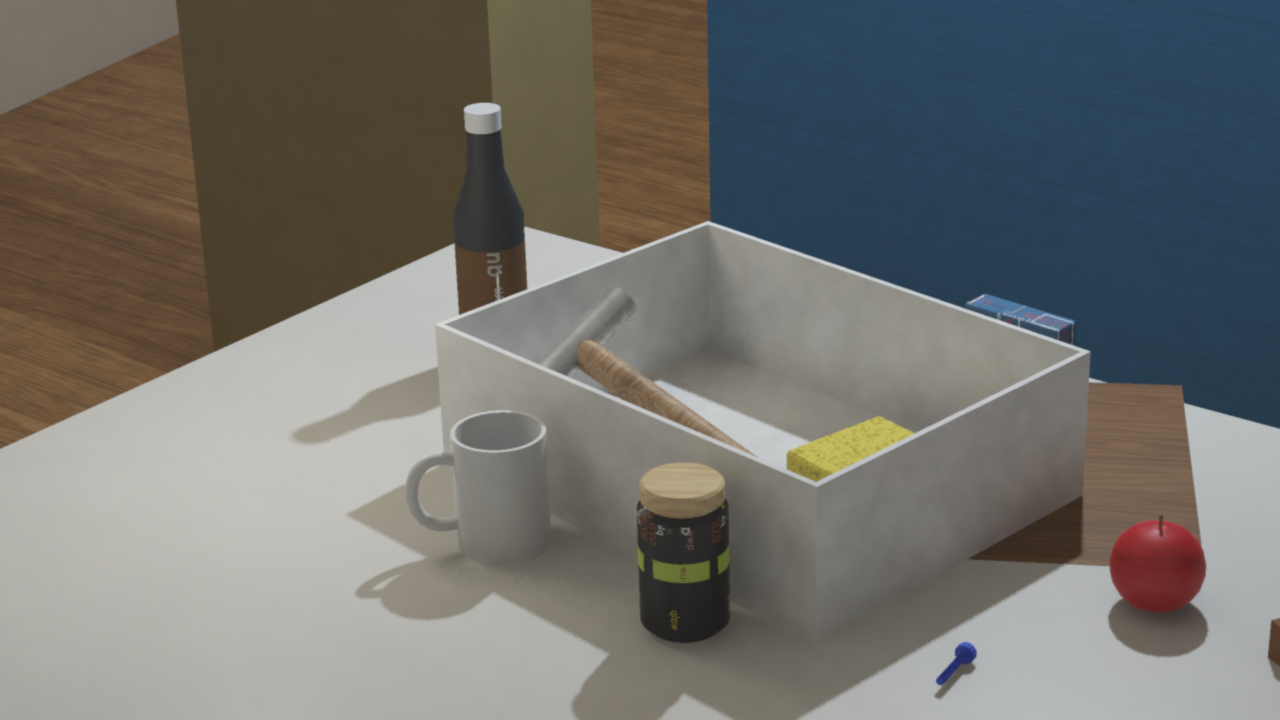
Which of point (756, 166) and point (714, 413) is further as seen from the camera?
point (756, 166)

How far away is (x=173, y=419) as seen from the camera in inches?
79.50

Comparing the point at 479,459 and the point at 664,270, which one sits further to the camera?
the point at 664,270

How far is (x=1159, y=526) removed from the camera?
167.4 centimetres

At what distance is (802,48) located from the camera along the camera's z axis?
2.564 metres

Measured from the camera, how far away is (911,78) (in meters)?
2.491

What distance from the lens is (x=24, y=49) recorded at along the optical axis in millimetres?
5210

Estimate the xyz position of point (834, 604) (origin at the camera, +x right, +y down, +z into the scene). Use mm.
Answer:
(134, 168, 1667)

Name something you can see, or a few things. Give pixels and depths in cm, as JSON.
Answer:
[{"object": "bottle", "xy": [487, 218], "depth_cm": 202.2}, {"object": "jar", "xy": [683, 552], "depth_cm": 163.4}]

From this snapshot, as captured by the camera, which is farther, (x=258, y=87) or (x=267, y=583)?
(x=258, y=87)

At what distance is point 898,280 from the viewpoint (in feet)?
8.498

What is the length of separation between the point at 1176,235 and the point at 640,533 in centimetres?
91.1

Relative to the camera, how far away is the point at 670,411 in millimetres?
1813

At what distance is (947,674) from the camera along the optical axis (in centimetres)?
160.6

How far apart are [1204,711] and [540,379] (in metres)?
0.540

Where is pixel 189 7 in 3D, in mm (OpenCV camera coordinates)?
(-663, -519, 3575)

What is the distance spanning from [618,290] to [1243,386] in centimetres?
79.0

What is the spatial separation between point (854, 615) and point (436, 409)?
483 mm
